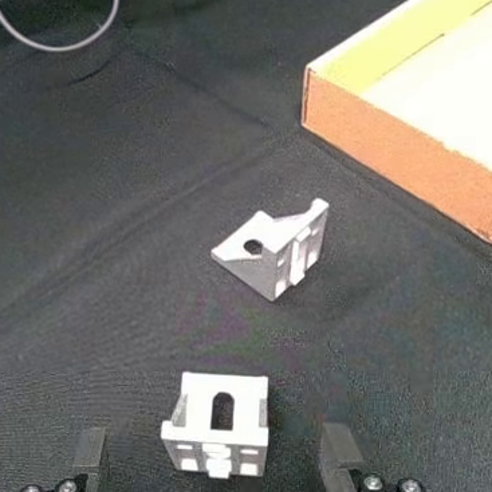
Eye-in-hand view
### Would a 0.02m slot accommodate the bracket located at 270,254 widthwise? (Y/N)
N.

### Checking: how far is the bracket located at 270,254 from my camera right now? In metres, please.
The bracket located at 270,254 has a depth from the camera of 0.214m.

